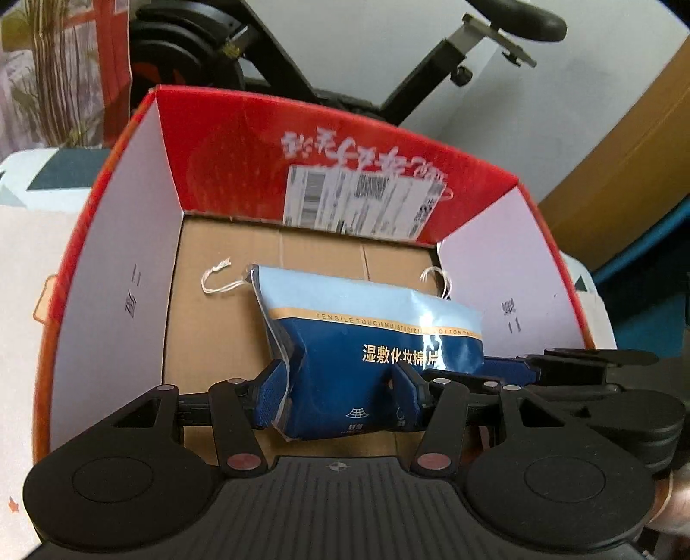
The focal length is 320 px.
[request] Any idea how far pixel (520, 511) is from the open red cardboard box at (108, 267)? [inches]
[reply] 6.4
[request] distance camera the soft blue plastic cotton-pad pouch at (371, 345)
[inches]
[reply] 5.8
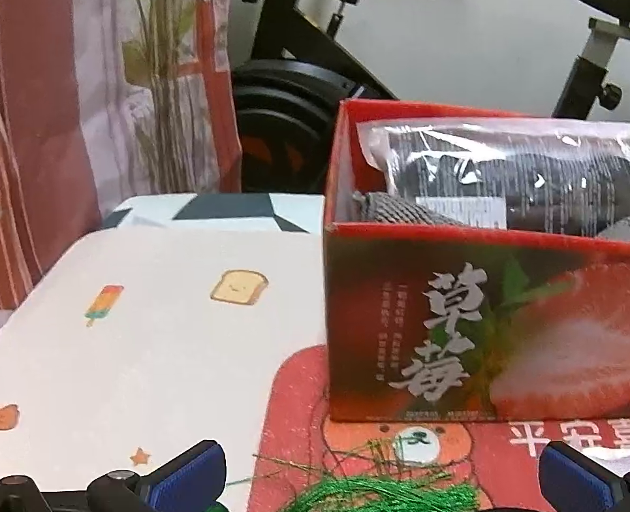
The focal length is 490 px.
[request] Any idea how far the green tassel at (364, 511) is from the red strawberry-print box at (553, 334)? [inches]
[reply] 5.1
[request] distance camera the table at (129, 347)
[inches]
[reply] 12.8
